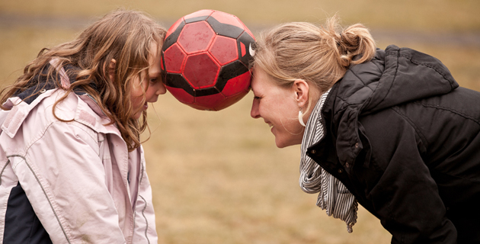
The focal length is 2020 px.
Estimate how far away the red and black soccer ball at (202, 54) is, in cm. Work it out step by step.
Endpoints: (208, 9), (208, 110)
Physical size ≈ 20.1 cm
Size in the image = 110 − 9 = 101 px
Distance = focal length × physical size / size in the image = 2020 × 20.1 / 101 = 402.0 cm
